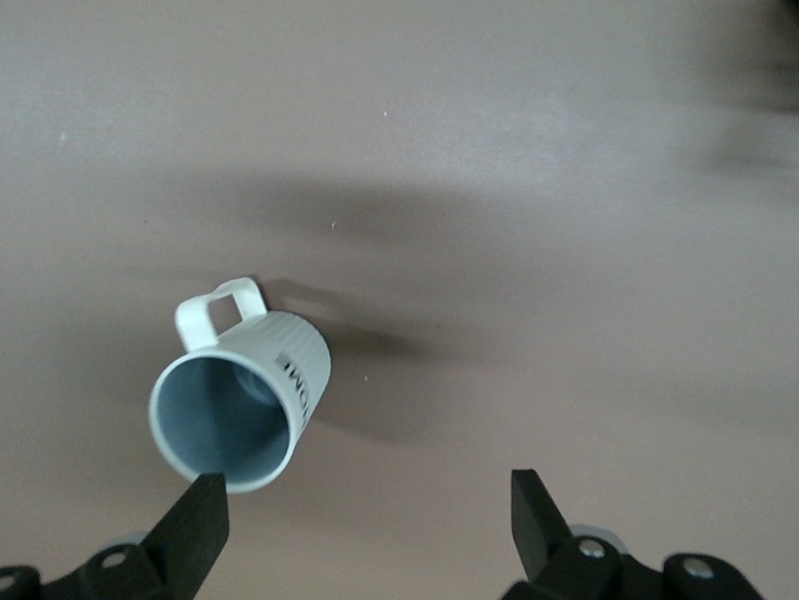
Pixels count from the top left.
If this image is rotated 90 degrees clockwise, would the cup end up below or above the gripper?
above
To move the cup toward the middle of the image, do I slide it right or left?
right
